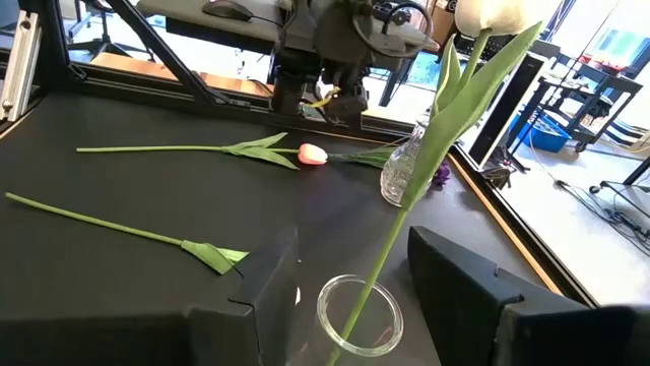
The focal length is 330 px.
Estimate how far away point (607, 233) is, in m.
2.428
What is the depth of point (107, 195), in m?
0.366
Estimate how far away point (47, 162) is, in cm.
38.2
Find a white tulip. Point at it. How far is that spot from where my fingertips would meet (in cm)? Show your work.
Where the fingertips would meet: at (363, 240), depth: about 10.9 cm
White tulip: at (492, 15), depth: about 14.5 cm
Forward = object depth - fingertip depth = 14.5 - 10.9 = 3.6 cm
Right of the fingertips: about 6.1 cm
Down from the fingertips: about -9.3 cm
Straight-line distance = sqrt(forward^2 + right^2 + down^2) = sqrt(3.6^2 + 6.1^2 + (-9.3)^2) = 11.7 cm
